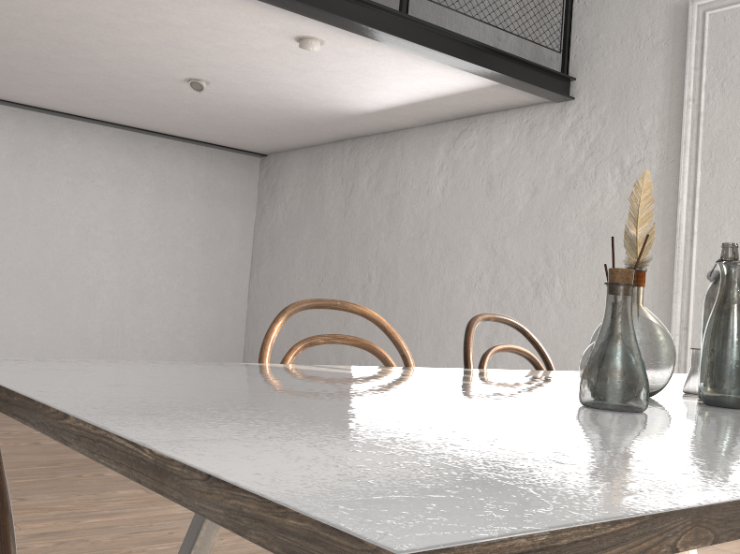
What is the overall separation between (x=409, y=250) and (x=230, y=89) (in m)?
1.93

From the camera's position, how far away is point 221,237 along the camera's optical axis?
340 inches

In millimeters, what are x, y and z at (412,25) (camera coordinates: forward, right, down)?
(4773, 247, -1455)

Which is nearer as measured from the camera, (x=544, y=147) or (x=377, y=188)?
(x=544, y=147)

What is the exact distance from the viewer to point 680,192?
4902mm

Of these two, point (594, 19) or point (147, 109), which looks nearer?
point (594, 19)

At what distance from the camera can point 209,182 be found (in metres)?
8.53

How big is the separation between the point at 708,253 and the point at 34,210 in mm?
5664

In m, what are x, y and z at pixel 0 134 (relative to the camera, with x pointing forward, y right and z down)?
(7.27, -3.23, -1.25)

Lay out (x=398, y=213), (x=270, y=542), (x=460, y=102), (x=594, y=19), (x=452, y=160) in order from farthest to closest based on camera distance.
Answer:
1. (x=398, y=213)
2. (x=452, y=160)
3. (x=460, y=102)
4. (x=594, y=19)
5. (x=270, y=542)

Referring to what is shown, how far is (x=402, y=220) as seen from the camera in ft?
22.8

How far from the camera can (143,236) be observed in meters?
8.10

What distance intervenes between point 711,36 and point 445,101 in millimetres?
1870

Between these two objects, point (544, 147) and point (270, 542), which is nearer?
point (270, 542)

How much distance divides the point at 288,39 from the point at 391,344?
2910 millimetres

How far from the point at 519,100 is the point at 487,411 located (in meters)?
5.03

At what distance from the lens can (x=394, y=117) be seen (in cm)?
662

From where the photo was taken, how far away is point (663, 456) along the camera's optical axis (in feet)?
2.64

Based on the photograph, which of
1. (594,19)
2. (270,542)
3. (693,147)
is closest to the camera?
(270,542)

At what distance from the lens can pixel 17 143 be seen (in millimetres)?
7367

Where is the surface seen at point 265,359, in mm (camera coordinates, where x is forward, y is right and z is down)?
(1776, -222, 176)

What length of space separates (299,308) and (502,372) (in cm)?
49

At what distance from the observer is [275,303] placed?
8.40m
